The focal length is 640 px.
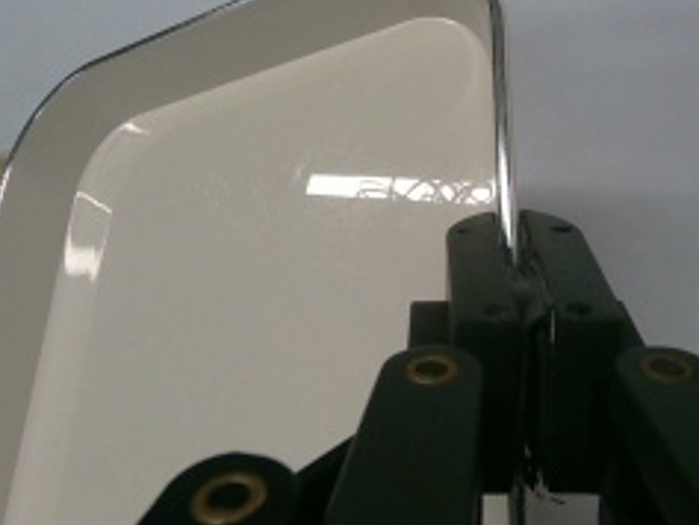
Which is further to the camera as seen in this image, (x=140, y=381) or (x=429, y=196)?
(x=140, y=381)

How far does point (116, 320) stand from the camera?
17.0 centimetres

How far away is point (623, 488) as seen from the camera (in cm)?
6.8

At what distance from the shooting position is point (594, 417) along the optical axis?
0.072 metres

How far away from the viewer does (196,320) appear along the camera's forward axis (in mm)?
153

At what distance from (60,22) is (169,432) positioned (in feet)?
1.274

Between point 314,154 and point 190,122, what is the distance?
0.165ft

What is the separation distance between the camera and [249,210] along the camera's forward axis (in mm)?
156

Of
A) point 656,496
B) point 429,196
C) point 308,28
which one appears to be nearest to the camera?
point 656,496

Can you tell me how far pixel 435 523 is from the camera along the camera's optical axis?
2.02 inches

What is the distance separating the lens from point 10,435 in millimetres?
167

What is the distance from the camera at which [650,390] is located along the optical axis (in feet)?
0.207

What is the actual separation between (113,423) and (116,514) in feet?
0.065

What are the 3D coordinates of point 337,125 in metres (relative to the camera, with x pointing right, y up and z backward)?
(-0.002, 0.031, -0.145)

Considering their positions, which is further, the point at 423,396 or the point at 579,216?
the point at 579,216

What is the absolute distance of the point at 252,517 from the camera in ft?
0.186

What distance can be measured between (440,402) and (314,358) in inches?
2.44

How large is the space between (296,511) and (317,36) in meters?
0.124

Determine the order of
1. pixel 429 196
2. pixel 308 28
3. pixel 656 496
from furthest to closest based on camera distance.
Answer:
1. pixel 308 28
2. pixel 429 196
3. pixel 656 496

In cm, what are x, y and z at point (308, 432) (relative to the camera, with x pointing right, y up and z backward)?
(-0.7, -3.0, -12.0)

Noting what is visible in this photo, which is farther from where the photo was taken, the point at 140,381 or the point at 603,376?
the point at 140,381

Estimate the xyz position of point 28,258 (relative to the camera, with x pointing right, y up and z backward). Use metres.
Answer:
(-0.083, 0.002, -0.183)
